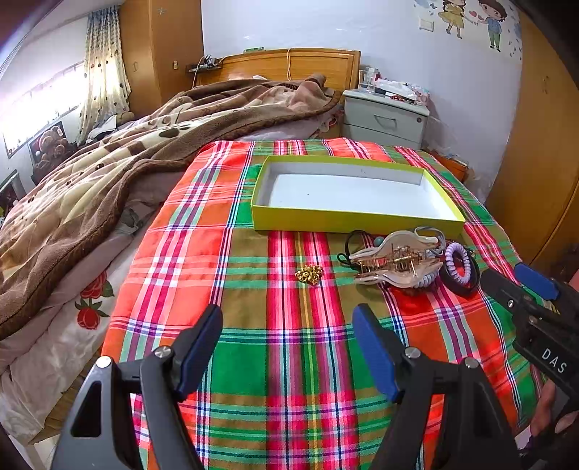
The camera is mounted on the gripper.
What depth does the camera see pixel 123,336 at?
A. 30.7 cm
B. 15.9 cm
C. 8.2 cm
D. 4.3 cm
B
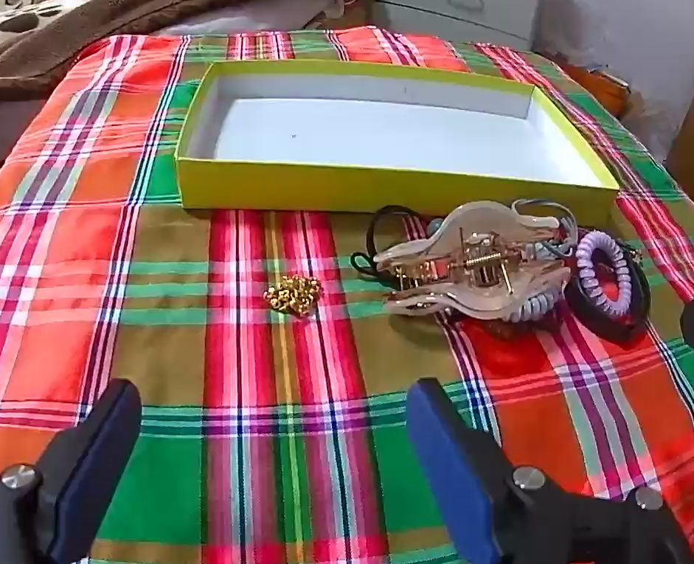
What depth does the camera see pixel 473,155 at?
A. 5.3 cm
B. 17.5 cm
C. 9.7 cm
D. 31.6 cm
D
